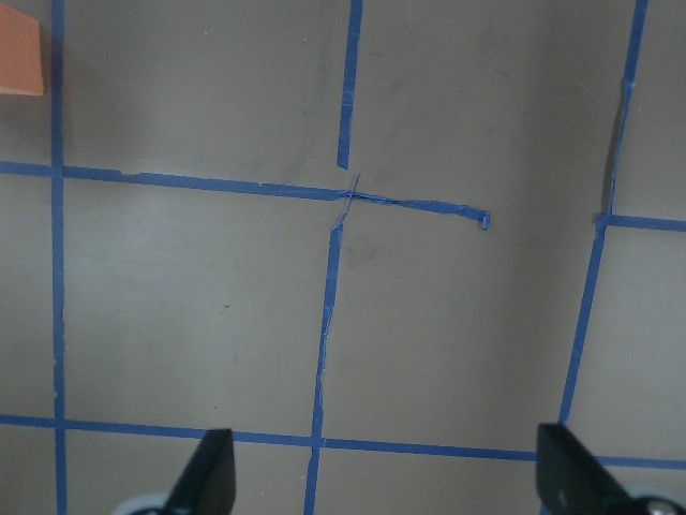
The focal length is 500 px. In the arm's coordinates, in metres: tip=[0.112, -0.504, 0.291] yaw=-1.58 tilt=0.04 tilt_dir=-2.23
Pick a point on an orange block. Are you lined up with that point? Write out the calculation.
Orange block: pixel (19, 31)
Going straight down, the gripper lands at: (351, 282)
Gap right in the image ≈ -0.249 m
Gap up in the image ≈ 0.209 m
Image right, in the arm's axes = (cos(yaw), sin(yaw)) = (cos(-1.58), sin(-1.58)) = (-0.009, -1.000)
Image up, in the arm's axes = (-sin(yaw), cos(yaw)) = (1.000, -0.009)
Move = gap right · image right + gap up · image up = -0.249 · (-0.009, -1.000) + 0.209 · (1.000, -0.009) = (0.211, 0.247) m
New position = tip + move = (0.112, -0.504) + (0.211, 0.247) = (0.323, -0.257) m
Length of the move = √(0.211² + 0.247²) = 0.325 m
Lined up (within 0.02 m)? 0.325 ≥ 0.02, so no
